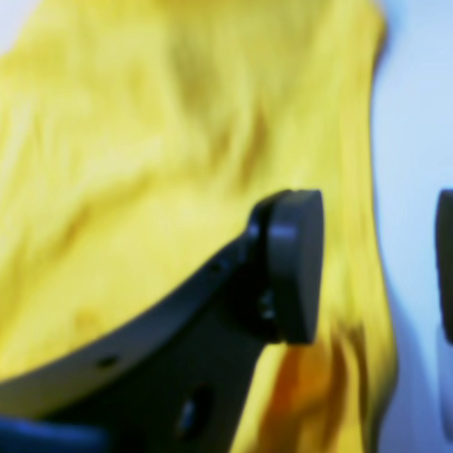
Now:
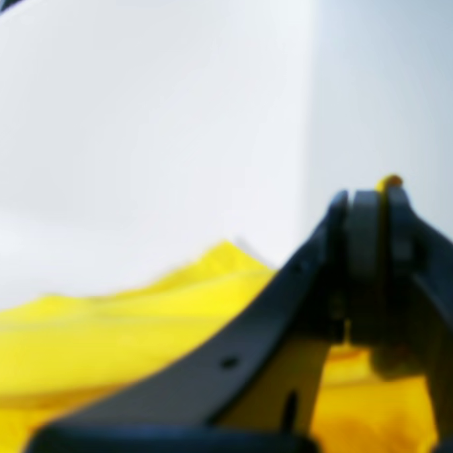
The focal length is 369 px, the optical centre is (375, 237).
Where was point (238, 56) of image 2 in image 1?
out of view
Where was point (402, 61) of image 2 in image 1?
out of view
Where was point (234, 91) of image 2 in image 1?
out of view
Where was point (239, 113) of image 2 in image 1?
out of view
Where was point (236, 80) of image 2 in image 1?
out of view
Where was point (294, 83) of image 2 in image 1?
out of view
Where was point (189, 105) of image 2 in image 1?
out of view
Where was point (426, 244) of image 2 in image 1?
on the gripper
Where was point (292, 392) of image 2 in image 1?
on the gripper
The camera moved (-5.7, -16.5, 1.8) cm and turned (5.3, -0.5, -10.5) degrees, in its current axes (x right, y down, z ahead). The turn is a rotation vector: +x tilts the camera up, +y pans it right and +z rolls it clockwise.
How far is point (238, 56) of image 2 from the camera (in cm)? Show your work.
Match in image 1: out of view, so can't triangulate
Estimated depth: about 28.3 cm
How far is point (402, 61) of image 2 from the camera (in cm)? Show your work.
Match in image 1: out of view, so can't triangulate
Estimated depth: about 24.1 cm
